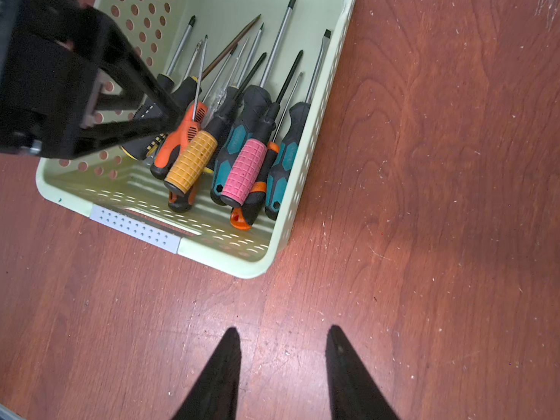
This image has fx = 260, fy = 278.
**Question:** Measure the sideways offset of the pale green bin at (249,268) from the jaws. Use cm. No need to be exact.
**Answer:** Left: 3 cm

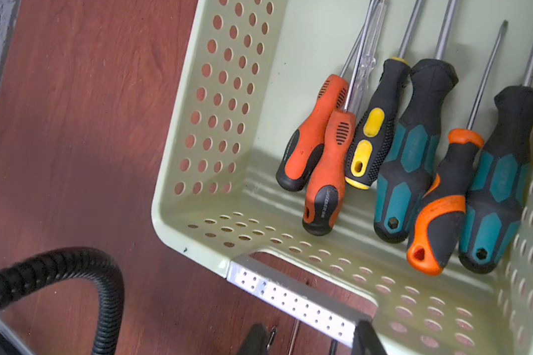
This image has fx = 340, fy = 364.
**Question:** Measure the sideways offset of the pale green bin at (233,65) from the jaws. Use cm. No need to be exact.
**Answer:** Left: 6 cm

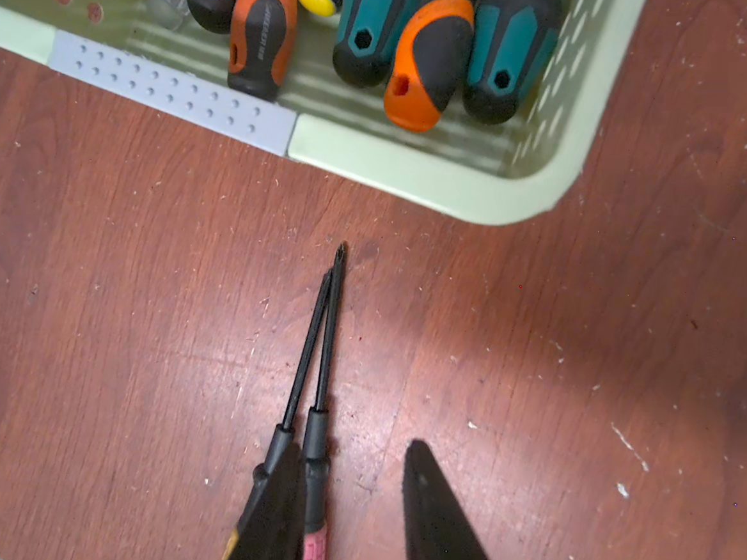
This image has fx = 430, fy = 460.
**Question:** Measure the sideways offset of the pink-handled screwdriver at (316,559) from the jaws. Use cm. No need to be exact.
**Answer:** Left: 2 cm

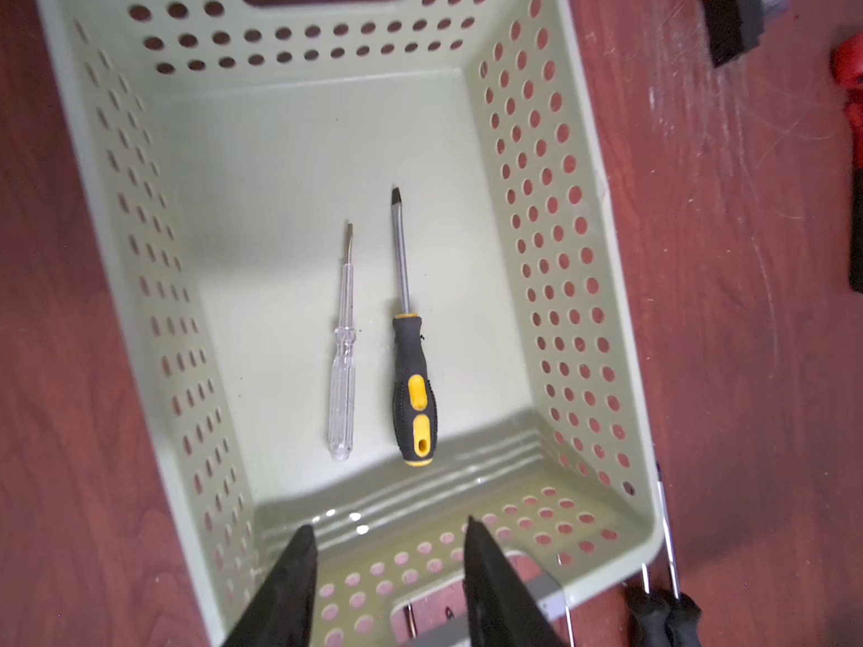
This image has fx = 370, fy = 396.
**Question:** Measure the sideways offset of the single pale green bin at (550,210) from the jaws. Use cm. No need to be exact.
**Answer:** Right: 9 cm

